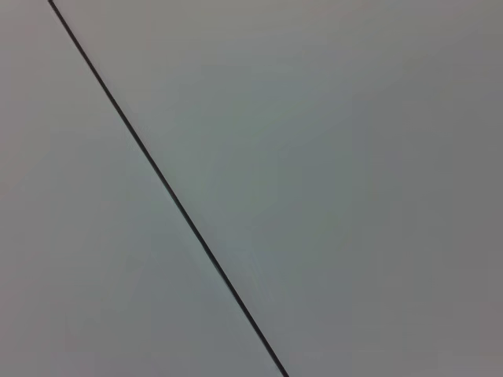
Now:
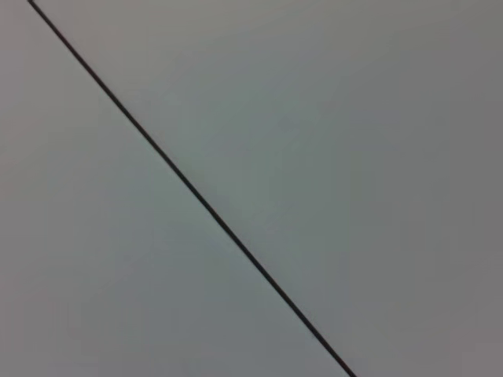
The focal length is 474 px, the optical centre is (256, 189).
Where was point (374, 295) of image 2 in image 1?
[336, 343]
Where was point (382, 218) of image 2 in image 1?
[353, 276]
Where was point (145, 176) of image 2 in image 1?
[151, 206]
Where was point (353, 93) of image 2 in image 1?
[343, 160]
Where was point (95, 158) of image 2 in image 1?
[110, 183]
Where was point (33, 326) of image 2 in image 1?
[36, 324]
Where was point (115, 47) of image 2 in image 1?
[142, 87]
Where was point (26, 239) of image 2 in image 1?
[40, 246]
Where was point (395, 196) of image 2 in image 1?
[367, 258]
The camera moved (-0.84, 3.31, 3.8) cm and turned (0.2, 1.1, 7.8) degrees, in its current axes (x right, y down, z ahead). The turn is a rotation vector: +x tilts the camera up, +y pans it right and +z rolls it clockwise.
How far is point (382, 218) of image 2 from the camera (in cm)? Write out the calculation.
Same point in image 1: (353, 276)
Lens distortion: small
Without the rotation = (353, 276) rotated by (-0.2, -1.1, -7.8) degrees = (355, 264)
Parallax in y = 264 − 218 = 46 px
Pixels from centre = 264 − 189 = 75 px
Depth = (focal length × move down − pixels from centre × move ahead) / parallax = (474 × 3.31 − 75 × 3.8) / 46 = (1568.94 − 285) / 46 = 1283.94 / 46 = 27.9 cm
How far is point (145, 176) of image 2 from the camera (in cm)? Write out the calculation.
Same point in image 1: (151, 206)
Lens distortion: small
Without the rotation = (151, 206) rotated by (-0.2, -1.1, -7.8) degrees = (145, 223)
Parallax in y = 223 − 176 = 47 px
Pixels from centre = 223 − 189 = 34 px
Depth = (focal length × move down − pixels from centre × move ahead) / parallax = (474 × 3.31 − 34 × 3.8) / 47 = (1568.94 − 129.2) / 47 = 1439.74 / 47 = 30.6 cm
